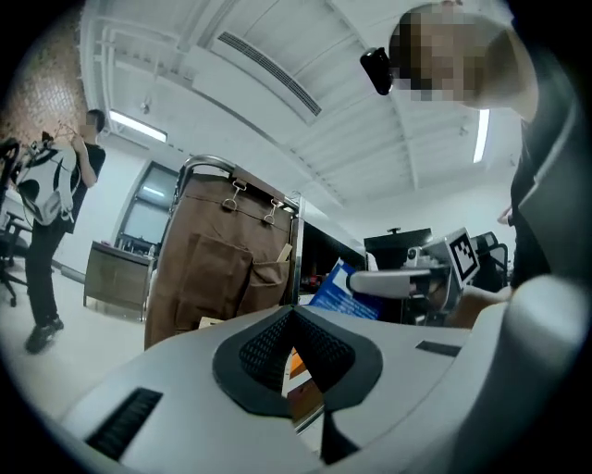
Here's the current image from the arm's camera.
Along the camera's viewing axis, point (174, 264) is 0.2 m out.
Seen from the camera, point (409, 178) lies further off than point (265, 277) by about 2.3 m.
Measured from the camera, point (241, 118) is 1.5 m away.
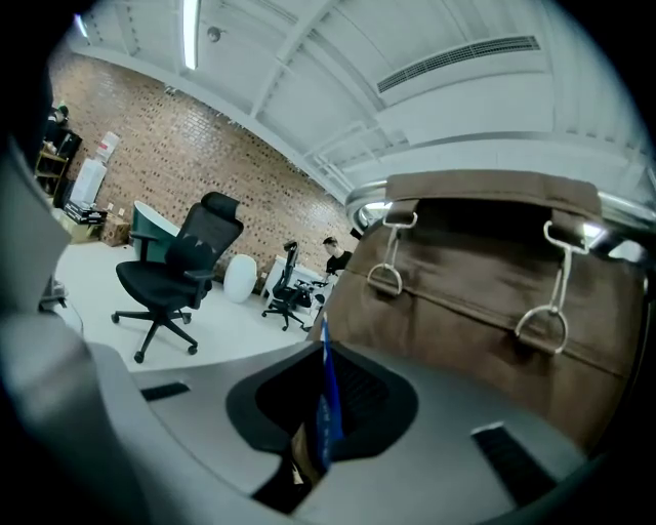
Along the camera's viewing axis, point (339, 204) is 3.3 m out.
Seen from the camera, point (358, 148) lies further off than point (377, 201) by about 1.9 m.
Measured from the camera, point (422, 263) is 0.1 m away.
